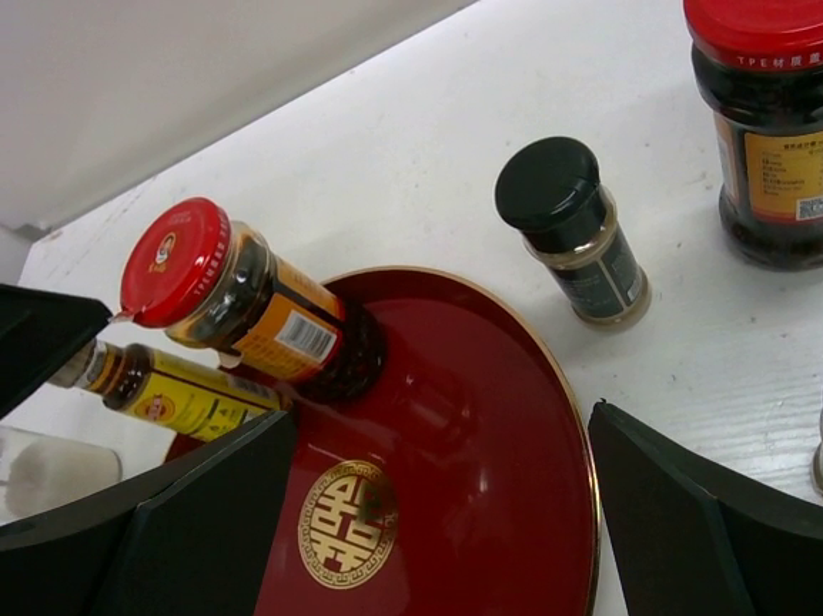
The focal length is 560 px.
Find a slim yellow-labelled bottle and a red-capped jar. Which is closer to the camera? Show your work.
Slim yellow-labelled bottle: pixel (153, 385), depth ≈ 27.9 cm
Red-capped jar: pixel (204, 278), depth ≈ 23.9 cm
Depths: 23.9 < 27.9
Closer to the camera: red-capped jar
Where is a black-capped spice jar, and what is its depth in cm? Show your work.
Position in the image: (552, 198)
Endpoints: (533, 254), (617, 218)
Span in the image = √((617 − 533)² + (254 − 218)²) = 91 px
Real span ≈ 3.6 cm
Distance from the camera = focal length × real span ÷ span in the image = 560 × 3.6 ÷ 91 = 22.2 cm
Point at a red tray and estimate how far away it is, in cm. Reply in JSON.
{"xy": [435, 552], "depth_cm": 28.4}
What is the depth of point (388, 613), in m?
0.28
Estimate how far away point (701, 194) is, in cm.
29.2
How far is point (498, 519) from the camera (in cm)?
27.4
